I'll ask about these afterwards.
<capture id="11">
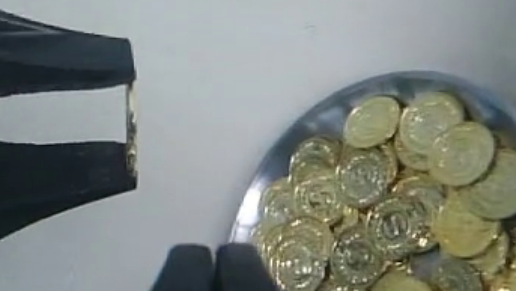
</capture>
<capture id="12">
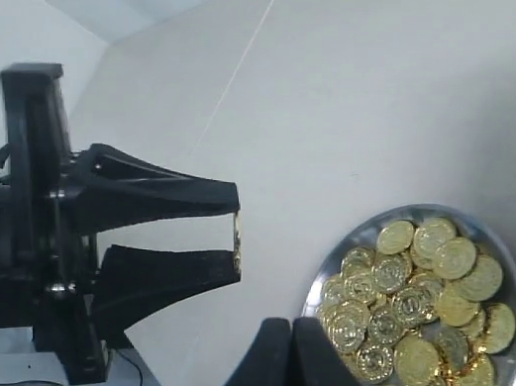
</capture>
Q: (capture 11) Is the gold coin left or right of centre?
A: right
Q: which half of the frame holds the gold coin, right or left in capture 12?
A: right
